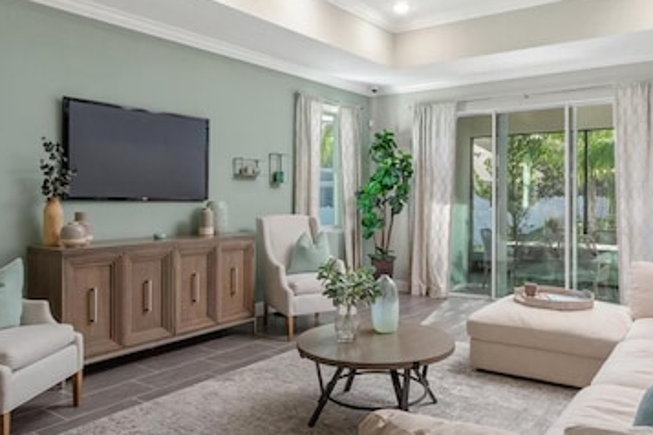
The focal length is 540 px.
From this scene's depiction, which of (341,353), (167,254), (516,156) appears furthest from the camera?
(516,156)

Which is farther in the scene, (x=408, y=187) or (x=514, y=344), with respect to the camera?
(x=408, y=187)

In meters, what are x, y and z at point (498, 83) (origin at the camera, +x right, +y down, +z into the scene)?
(2.06, -1.61, 6.28)

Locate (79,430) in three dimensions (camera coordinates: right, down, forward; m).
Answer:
(-1.33, 1.15, 3.03)

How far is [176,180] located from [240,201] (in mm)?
820

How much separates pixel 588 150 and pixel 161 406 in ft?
16.2

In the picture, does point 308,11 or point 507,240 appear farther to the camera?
point 507,240

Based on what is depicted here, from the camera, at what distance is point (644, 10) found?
438cm

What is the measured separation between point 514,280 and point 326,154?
280 cm

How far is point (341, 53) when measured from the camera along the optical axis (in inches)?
208

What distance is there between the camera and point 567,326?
11.4 ft

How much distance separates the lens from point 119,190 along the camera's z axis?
14.7 ft

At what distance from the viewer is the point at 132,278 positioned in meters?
4.09

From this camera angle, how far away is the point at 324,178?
671 centimetres

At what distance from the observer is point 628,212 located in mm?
5375

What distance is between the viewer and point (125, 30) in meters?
4.50

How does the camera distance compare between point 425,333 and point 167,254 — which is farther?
point 167,254

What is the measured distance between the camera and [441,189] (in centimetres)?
670

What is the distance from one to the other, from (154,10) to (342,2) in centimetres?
176

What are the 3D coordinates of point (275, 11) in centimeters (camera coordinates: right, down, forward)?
(-42, -171, 444)

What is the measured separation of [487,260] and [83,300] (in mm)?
4641

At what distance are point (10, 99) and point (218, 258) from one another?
1942 mm

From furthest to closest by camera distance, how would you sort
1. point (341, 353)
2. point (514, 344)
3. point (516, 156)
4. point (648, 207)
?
1. point (516, 156)
2. point (648, 207)
3. point (514, 344)
4. point (341, 353)
